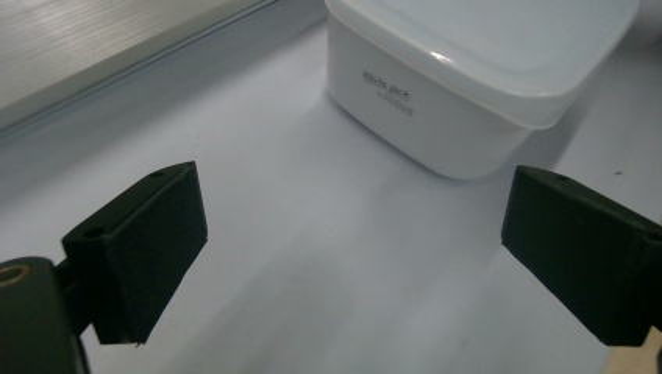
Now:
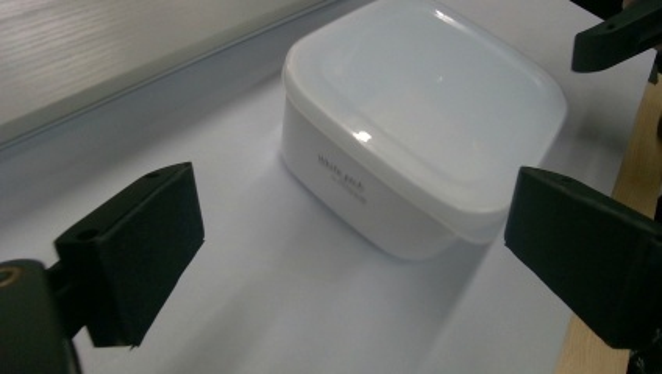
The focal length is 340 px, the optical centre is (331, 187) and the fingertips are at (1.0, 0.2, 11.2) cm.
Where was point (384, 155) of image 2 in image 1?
[429, 48]
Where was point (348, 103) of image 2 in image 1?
[395, 8]
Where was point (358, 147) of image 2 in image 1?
[401, 45]
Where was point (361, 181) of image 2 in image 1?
[407, 88]
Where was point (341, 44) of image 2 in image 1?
out of view
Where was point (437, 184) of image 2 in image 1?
[489, 70]
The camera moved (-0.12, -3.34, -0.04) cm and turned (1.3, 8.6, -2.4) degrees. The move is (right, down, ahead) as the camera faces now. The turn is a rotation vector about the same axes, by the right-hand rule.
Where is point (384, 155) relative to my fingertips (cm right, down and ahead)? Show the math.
In image 1: (429, 48)
Lens distortion: small
Corrected for the turn = (429, 48) rotated by (-1.3, -8.6, 2.4) degrees = (380, 64)
Shift in y = 64 - 155 = -91 px
Pixels from centre = 64 - 187 = -123 px
Depth = (focal length × move down - pixels from centre × move ahead) / shift = (340 × (-3.34) - (-123) × (-0.04)) / (-91) = (-1135.6 - 4.92) / (-91) = -1140.52 / (-91) = 12.5 cm
Right of the camera = (x - centre x) × depth / focal length = (384 - 331) × 12.5 / 340 = 1.9 cm
Down from the camera = (y - centre y) × depth / focal length = (155 - 187) × 12.5 / 340 = -1.2 cm
Offset = (right, down, depth) - fingertips = (1.9, -1.2, 12.5) - (1.0, 0.2, 11.2) = (0.9, -1.4, 1.3) cm
Would the fingertips close on that exact spot? no
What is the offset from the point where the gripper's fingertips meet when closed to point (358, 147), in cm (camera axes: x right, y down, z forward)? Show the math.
In image 1: (401, 45)
Lens distortion: small
Corrected for the turn = (401, 45) rotated by (-1.3, -8.6, 2.4) degrees = (354, 59)
Shift in y = 59 - 147 = -88 px
Pixels from centre = 59 - 187 = -128 px
Depth = (focal length × move down - pixels from centre × move ahead) / shift = (340 × (-3.34) - (-128) × (-0.04)) / (-88) = (-1135.6 - 5.12) / (-88) = -1140.72 / (-88) = 13.0 cm
Right of the camera = (x - centre x) × depth / focal length = (358 - 331) × 13.0 / 340 = 1.0 cm
Down from the camera = (y - centre y) × depth / focal length = (147 - 187) × 13.0 / 340 = -1.5 cm
Offset = (right, down, depth) - fingertips = (1.0, -1.5, 13.0) - (1.0, 0.2, 11.2) = (0.0, -1.7, 1.8) cm
Would the fingertips close on that exact spot? no
